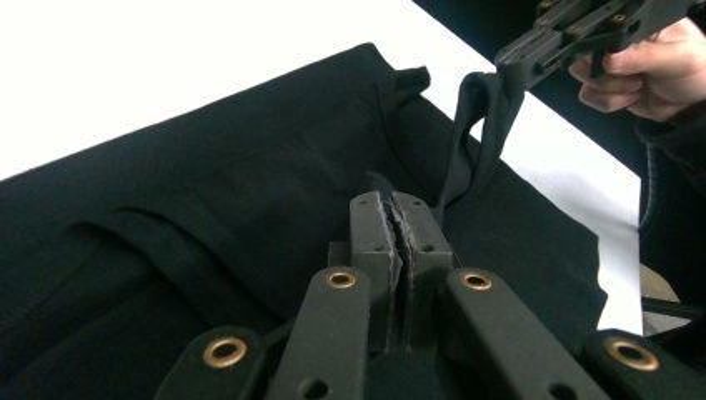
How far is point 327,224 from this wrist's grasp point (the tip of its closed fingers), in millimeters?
122

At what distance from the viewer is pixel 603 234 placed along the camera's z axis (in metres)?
0.376

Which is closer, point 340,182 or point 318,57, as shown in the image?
point 340,182

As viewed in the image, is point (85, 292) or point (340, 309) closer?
point (340, 309)

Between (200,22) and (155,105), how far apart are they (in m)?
0.114

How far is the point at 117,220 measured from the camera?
0.175 m

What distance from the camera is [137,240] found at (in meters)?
0.173

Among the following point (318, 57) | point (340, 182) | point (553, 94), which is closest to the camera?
point (340, 182)

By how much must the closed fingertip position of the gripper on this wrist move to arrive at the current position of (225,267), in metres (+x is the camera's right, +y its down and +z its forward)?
(-0.076, 0.027, 0.074)

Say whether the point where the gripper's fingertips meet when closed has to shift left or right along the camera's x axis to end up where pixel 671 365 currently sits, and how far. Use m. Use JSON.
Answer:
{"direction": "right", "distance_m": 0.037}

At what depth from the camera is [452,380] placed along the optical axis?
0.072m

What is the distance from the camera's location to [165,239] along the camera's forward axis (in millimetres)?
182

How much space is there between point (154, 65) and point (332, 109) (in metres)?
0.134

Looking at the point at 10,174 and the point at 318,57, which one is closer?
the point at 10,174

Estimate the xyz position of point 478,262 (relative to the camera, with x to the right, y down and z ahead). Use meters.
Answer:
(0.092, 0.046, 0.266)

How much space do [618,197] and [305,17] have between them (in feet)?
1.408

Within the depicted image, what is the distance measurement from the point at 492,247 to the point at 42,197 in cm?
28.1

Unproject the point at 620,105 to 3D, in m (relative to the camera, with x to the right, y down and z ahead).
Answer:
(0.210, -0.074, 0.282)

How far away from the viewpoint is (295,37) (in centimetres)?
35.2

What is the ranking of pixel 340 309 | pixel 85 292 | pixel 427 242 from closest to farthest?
1. pixel 340 309
2. pixel 427 242
3. pixel 85 292

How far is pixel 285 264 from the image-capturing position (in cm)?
20.3

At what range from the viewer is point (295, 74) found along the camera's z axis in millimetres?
309

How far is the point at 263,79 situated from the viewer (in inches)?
11.61

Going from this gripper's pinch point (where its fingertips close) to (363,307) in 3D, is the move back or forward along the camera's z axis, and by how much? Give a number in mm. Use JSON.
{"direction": "back", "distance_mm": 48}

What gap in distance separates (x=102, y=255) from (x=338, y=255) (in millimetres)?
133

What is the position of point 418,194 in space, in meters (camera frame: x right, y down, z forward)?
(0.052, -0.005, 0.286)

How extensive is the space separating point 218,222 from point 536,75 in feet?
0.693
